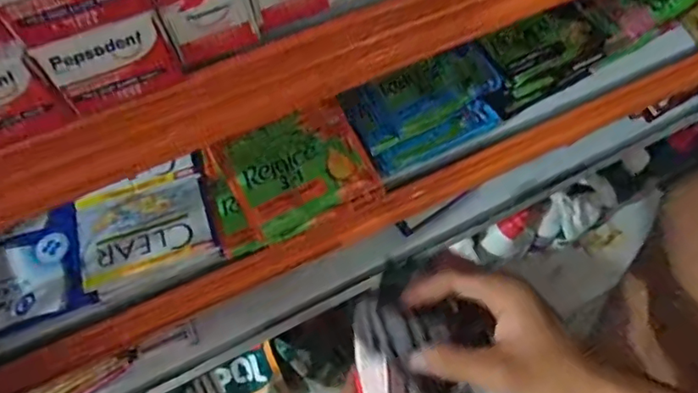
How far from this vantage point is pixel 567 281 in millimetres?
879

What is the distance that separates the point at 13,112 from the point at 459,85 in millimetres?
293

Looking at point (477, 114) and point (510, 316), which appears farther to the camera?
point (477, 114)

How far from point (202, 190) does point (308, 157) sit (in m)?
0.082

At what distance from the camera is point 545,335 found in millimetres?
348

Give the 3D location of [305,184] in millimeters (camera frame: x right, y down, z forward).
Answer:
(-30, -8, 376)

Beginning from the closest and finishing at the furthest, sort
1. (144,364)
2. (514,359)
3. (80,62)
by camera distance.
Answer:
(80,62)
(514,359)
(144,364)

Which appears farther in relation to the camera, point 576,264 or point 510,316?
point 576,264

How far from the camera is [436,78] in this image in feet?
1.306

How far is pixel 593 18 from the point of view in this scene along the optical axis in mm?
433

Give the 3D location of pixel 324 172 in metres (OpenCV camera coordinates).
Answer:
(-0.017, -0.017, 0.375)

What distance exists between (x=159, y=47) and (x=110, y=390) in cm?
40.6

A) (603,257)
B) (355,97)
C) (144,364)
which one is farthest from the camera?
(603,257)

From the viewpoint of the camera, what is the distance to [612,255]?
0.857 m

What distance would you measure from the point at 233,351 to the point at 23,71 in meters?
0.443

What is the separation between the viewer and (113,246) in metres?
0.370

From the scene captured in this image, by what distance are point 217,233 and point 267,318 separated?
0.197m

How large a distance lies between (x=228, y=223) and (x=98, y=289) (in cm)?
9.4

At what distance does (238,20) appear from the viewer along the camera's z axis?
0.208m

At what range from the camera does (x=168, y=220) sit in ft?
1.246

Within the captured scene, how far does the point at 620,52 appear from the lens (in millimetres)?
452

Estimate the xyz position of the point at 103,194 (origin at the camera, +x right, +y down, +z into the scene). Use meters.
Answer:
(-0.176, -0.002, 0.392)

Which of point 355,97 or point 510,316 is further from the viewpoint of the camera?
point 355,97
